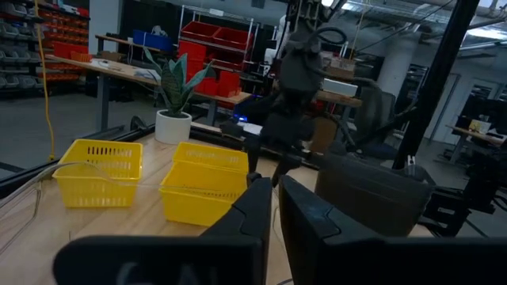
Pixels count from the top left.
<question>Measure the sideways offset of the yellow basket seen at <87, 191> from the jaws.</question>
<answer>For the yellow basket seen at <87, 191>: 252 millimeters to the left.</answer>
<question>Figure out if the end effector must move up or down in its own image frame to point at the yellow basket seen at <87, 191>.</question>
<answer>Down from the camera's view.</answer>
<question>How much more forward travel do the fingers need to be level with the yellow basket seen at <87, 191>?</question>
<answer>It's 222 millimeters.</answer>
